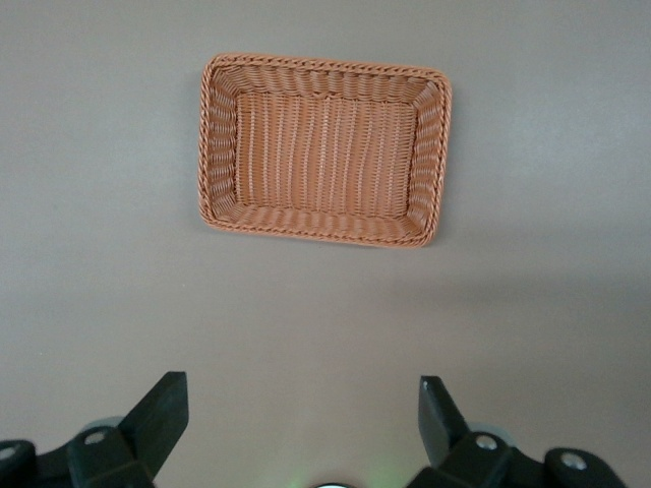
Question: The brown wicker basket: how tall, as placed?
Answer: I'd say 0.058m.

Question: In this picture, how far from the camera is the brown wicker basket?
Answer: Somewhere near 0.603m.

